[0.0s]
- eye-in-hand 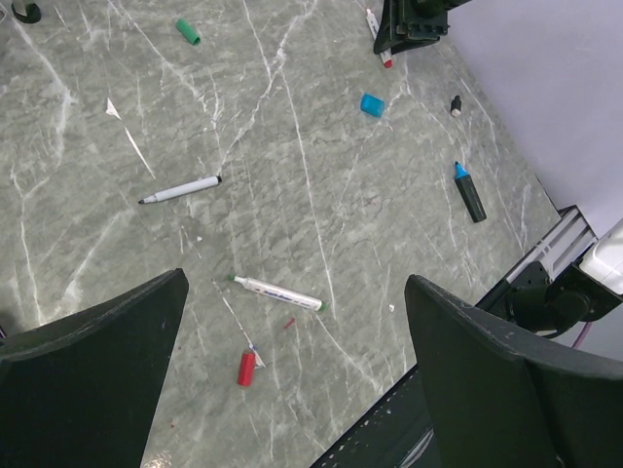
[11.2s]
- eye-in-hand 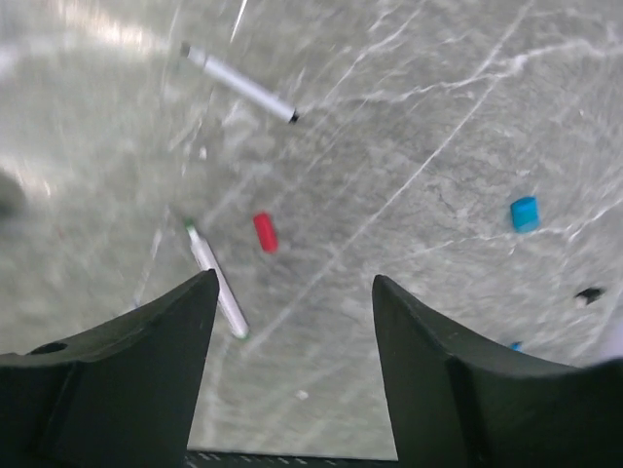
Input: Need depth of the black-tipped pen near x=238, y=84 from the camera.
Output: around 25.8 cm
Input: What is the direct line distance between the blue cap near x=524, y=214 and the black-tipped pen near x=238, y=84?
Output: around 30.0 cm
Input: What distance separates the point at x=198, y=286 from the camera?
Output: around 12.7 cm
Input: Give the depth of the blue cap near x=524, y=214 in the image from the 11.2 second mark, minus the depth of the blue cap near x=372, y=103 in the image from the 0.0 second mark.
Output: -16.4 cm
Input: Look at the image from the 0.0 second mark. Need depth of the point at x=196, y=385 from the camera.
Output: around 35.5 cm
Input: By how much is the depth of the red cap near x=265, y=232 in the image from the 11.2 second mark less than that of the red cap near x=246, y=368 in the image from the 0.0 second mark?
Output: 7.1 cm
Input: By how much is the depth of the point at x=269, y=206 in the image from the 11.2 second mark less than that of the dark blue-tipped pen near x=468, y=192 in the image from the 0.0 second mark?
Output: 27.9 cm
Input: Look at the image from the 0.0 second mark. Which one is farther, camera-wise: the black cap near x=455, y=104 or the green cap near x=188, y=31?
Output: the black cap
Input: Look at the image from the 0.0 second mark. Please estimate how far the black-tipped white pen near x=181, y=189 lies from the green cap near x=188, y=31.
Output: around 20.4 cm
